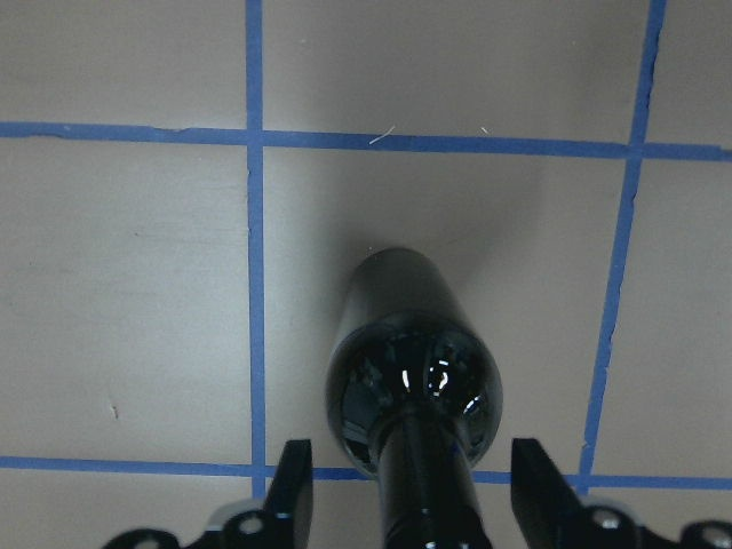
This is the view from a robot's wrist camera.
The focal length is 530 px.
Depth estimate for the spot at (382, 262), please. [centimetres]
32.7 centimetres
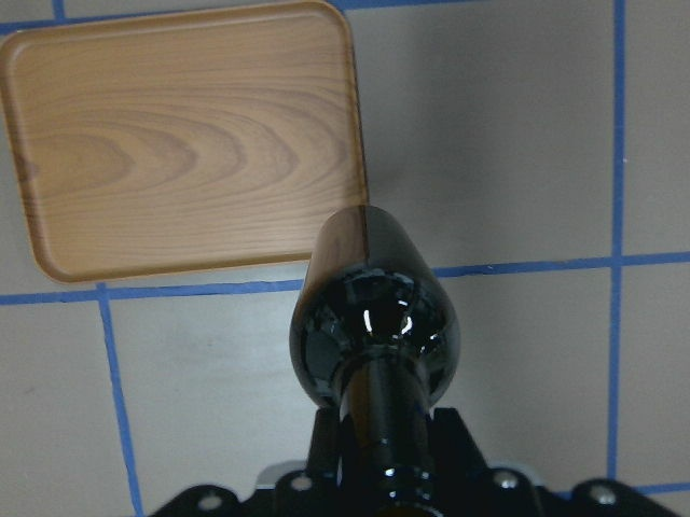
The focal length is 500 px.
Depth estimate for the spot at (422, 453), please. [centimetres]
13.1 centimetres
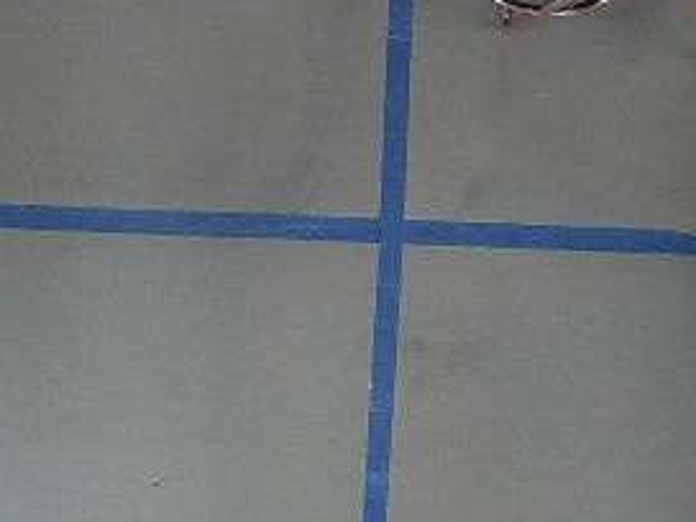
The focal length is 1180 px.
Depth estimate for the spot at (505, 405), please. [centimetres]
49.3 centimetres
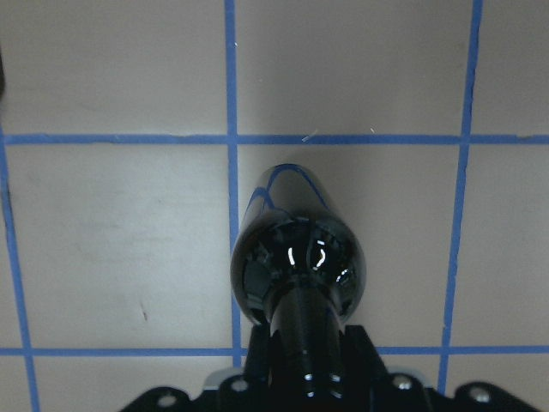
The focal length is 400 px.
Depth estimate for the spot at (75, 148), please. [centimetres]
42.4 centimetres
